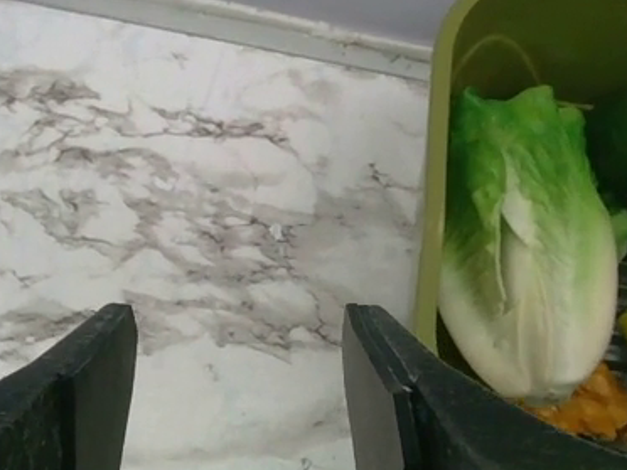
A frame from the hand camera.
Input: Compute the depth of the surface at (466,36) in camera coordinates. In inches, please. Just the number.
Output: 14.8
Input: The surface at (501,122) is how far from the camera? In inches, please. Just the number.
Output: 15.5
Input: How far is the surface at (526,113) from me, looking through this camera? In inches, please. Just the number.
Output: 16.1
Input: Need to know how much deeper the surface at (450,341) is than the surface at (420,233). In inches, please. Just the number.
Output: 2.6
